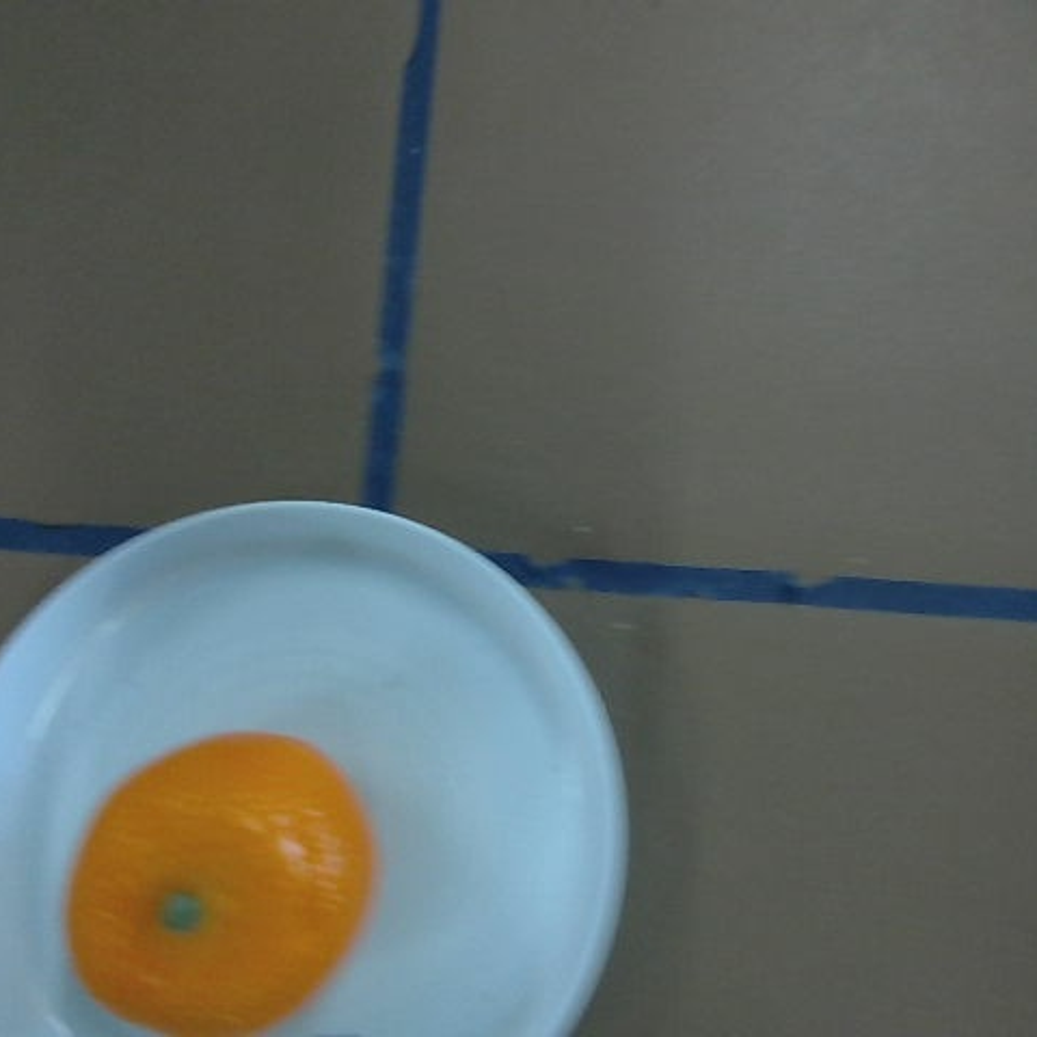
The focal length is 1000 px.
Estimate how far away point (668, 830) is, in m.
0.290
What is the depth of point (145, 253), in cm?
31.2
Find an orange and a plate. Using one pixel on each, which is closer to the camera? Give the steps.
Orange: pixel (221, 884), depth ~ 25.1 cm
Plate: pixel (346, 627), depth ~ 29.2 cm
Compare the depths: 25.1 < 29.2
Closer: orange
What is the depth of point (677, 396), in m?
0.308
